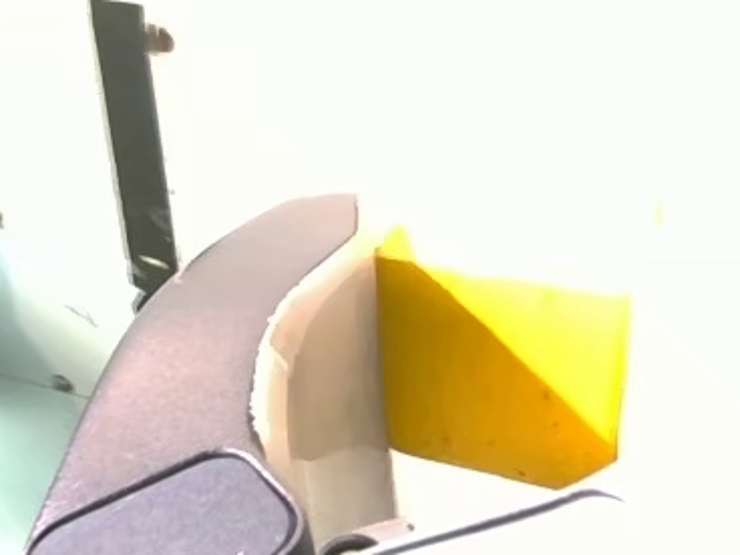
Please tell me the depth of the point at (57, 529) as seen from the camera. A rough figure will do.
7 centimetres
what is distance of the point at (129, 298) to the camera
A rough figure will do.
27 centimetres
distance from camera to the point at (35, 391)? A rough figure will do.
31 centimetres
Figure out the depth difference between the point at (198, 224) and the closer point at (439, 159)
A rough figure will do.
4 centimetres
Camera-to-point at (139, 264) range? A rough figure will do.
26 centimetres
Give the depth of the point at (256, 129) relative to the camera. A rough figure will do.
22 centimetres
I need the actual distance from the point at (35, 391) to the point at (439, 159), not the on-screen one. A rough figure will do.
20 centimetres
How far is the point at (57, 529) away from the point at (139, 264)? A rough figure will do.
20 centimetres
